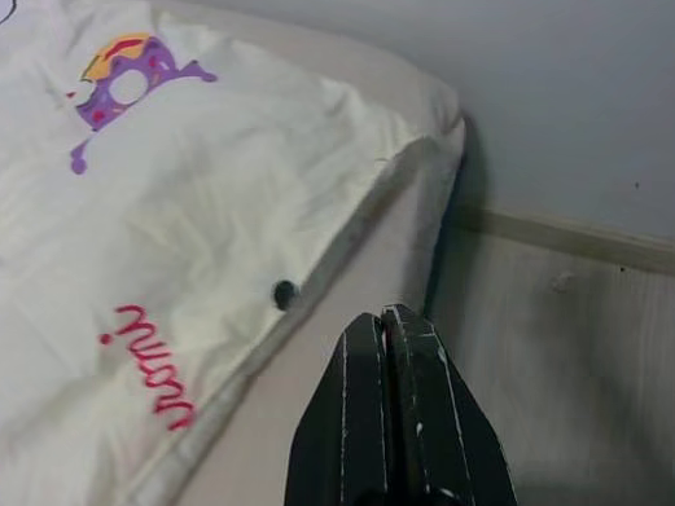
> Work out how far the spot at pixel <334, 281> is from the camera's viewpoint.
39.7 centimetres
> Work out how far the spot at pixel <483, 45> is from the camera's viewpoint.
50.2 centimetres
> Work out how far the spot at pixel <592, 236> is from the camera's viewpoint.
76.7 centimetres
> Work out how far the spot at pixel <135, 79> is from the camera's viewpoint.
38.9 centimetres
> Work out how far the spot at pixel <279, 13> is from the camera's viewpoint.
53.7 centimetres
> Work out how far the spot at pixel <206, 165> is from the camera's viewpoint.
35.6 centimetres
